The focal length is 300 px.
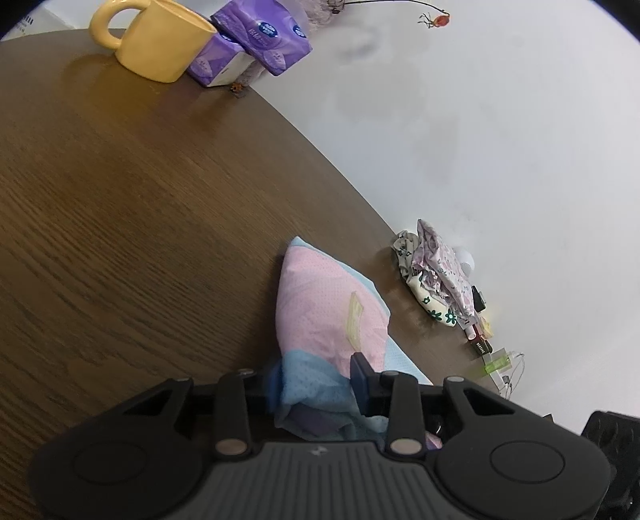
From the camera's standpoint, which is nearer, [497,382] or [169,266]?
[169,266]

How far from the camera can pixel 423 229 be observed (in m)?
0.538

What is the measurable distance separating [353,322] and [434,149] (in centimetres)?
55.8

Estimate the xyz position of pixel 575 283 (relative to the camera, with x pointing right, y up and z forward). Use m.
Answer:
(0.924, 0.023, 0.781)

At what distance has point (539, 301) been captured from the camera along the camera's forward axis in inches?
33.05

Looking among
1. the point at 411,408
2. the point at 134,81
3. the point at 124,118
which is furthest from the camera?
the point at 134,81

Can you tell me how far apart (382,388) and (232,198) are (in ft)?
0.631

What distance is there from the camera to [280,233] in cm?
26.2

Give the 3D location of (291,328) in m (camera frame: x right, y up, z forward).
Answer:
(-0.016, -0.022, 0.170)

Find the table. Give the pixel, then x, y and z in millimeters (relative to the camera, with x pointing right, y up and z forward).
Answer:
(120,208), at (-111, 45, 135)

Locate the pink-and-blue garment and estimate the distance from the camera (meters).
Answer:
(320, 308), 0.184 meters

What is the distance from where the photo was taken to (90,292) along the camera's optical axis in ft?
0.336

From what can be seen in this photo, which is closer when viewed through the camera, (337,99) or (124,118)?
(124,118)

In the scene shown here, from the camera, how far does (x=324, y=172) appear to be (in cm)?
49.9

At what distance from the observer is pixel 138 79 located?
0.201 meters

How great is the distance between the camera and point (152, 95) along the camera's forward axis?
0.208 m

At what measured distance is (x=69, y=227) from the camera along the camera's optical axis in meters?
0.103

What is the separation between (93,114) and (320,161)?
42.5cm

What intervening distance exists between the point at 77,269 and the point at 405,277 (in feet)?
1.606
